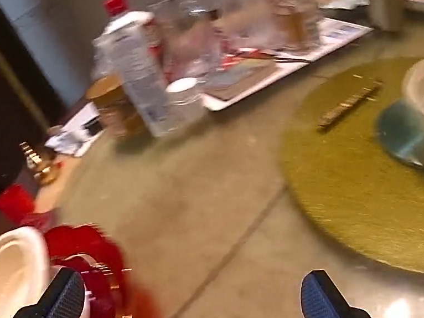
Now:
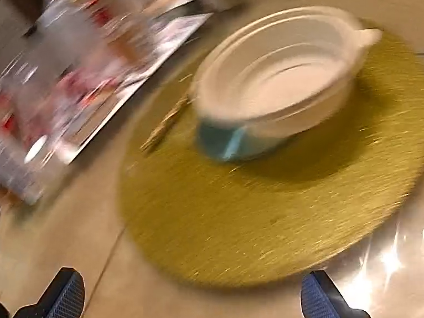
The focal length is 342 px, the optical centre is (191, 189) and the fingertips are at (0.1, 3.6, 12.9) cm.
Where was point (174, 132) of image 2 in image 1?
[349, 120]
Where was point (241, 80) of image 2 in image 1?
out of view
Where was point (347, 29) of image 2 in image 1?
out of view
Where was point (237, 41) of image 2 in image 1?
out of view
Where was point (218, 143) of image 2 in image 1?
[395, 141]
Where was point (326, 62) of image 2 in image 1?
out of view
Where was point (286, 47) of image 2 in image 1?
out of view
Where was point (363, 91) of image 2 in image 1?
out of view
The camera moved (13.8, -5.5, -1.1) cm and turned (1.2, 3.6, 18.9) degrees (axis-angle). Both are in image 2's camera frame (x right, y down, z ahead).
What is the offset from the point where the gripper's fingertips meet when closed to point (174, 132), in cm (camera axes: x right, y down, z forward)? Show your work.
Match in image 1: (349, 120)
Lens distortion: too large to triangulate
Depth by eye ≈ 36.3 cm
Right of the camera = (x − centre x) × depth ÷ focal length = (174 − 191) × 36.3 ÷ 342 = -1.8 cm
Down from the camera = (y − centre y) × depth ÷ focal length = (132 − 189) × 36.3 ÷ 342 = -6.0 cm
Offset = (right, down, depth) − fingertips = (-1.8, -6.0, 36.3) − (0.1, 3.6, 12.9) = (-1.9, -9.6, 23.4) cm
Is that point where the fingertips would close? no
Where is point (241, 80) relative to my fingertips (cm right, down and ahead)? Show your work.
Match in image 1: out of view, so can't triangulate
Depth by eye ≈ 31.0 cm
Right of the camera ≈ 4.7 cm
Down from the camera ≈ -10.3 cm
Offset = (right, down, depth) − fingertips = (4.7, -10.3, 31.0) − (0.1, 3.6, 12.9) = (4.6, -13.9, 18.1) cm
Is that point where the fingertips would close? no
